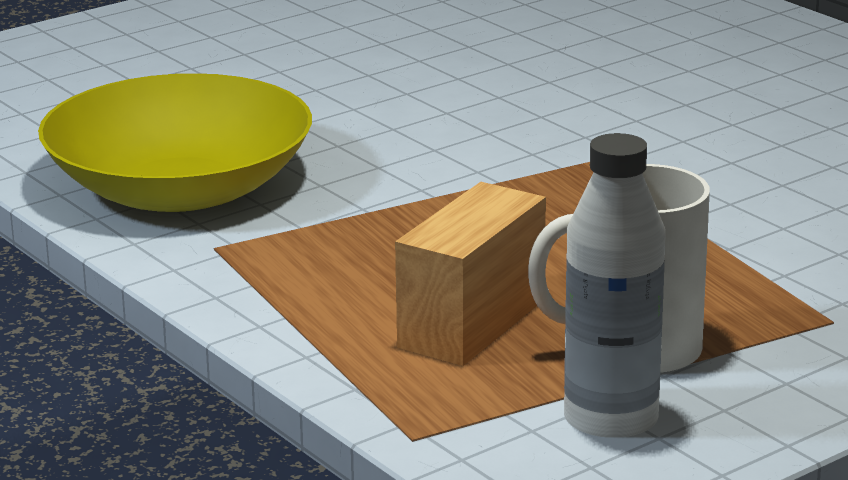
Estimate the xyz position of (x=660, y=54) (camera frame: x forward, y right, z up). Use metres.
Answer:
(1.760, 0.186, 0.146)

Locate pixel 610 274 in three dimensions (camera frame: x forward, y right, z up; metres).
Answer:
(1.187, 0.099, -0.018)

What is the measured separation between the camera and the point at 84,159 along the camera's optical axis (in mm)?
1544

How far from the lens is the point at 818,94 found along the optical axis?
168.0cm

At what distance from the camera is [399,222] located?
148.1 cm

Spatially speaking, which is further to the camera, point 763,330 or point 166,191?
point 166,191

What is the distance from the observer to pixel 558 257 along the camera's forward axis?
1.431 meters

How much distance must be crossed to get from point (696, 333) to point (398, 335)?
0.174 meters

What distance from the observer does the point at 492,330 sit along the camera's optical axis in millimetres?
1325

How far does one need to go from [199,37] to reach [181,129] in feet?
0.751

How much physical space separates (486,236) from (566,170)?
0.879 ft

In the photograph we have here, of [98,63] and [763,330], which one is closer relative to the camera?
[763,330]

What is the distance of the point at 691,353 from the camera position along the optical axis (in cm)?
129.9

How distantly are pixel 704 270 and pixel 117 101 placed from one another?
1.629 ft

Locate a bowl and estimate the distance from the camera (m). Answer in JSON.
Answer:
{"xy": [176, 138], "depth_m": 1.591}

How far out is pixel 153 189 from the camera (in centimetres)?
144.9

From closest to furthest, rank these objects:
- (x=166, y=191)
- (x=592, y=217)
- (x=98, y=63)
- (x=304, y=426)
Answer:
(x=592, y=217), (x=304, y=426), (x=166, y=191), (x=98, y=63)

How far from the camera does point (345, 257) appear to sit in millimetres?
1434
